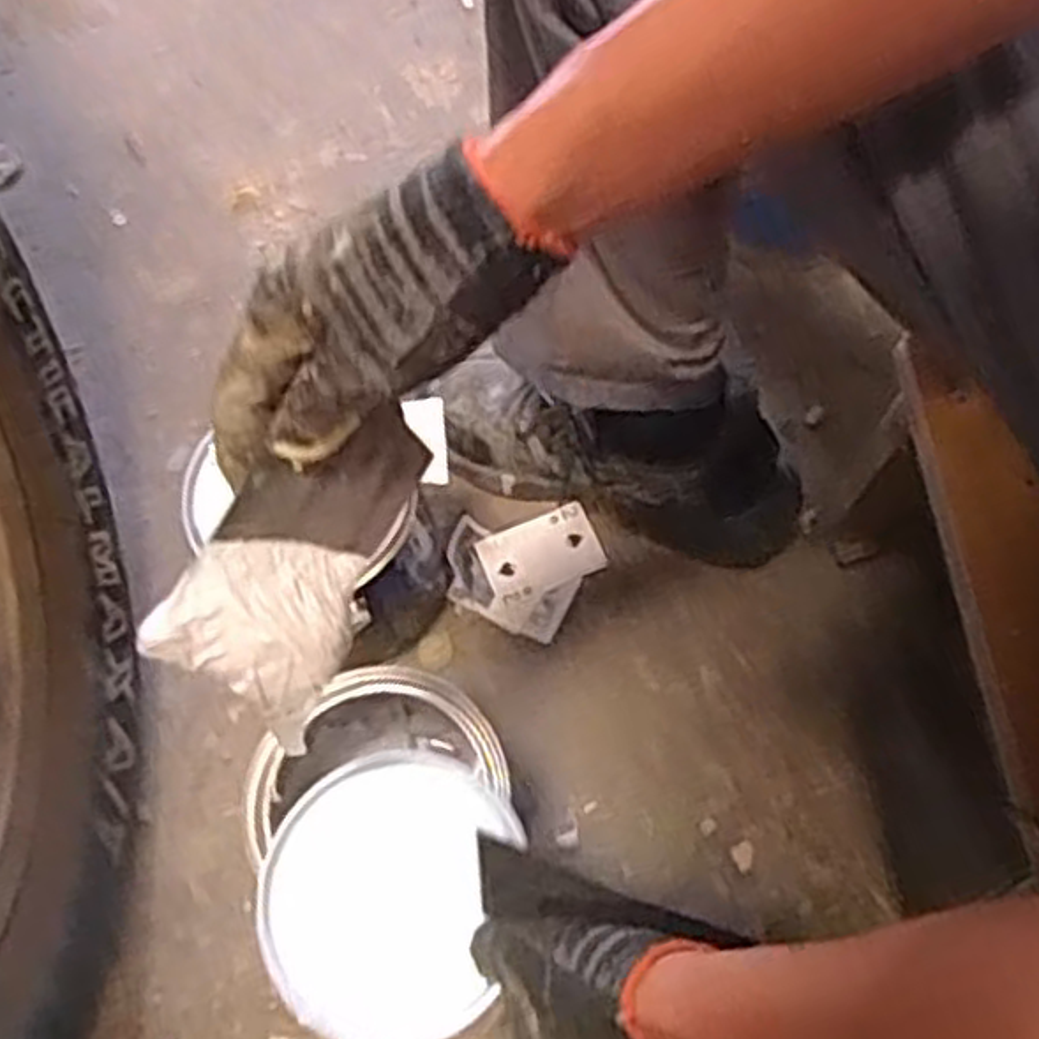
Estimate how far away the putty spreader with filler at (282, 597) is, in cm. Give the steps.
Edges: (399, 402), (214, 681)
Physical span ≈ 12.9 cm
Apparent span = √((399 − 214)² + (681 − 402)²) = 335 px
Focal length ≈ 1140 px
Depth = focal length × physical span / apparent span = 1140 × 12.9 / 335 = 43.9 cm
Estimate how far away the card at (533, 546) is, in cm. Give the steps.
Edges: (484, 579), (597, 534)
Physical span ≈ 9.0 cm
Apparent span = √((597 − 484)² + (579 − 534)²) = 122 px
Depth = focal length × physical span / apparent span = 1140 × 9.0 / 122 = 84.1 cm
